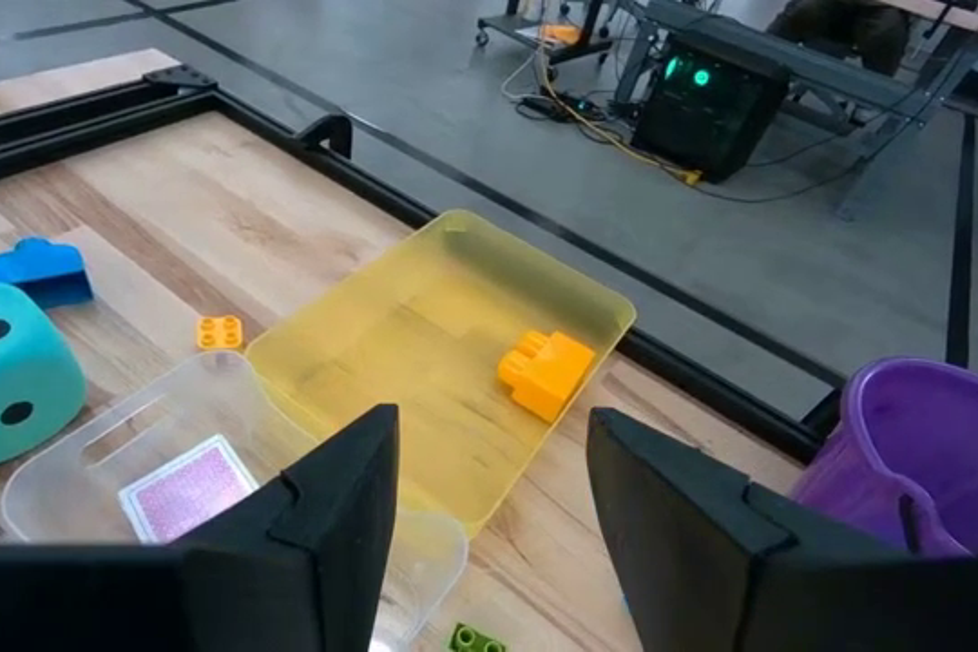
Comparing the orange brick at x=542, y=368 and the purple bucket at x=924, y=415, the object at the smaller distance from the gripper's fingertips is the orange brick.
Which way the purple bucket at x=924, y=415 moves to reach the yellow tray at x=401, y=337, left or right in the image: left.
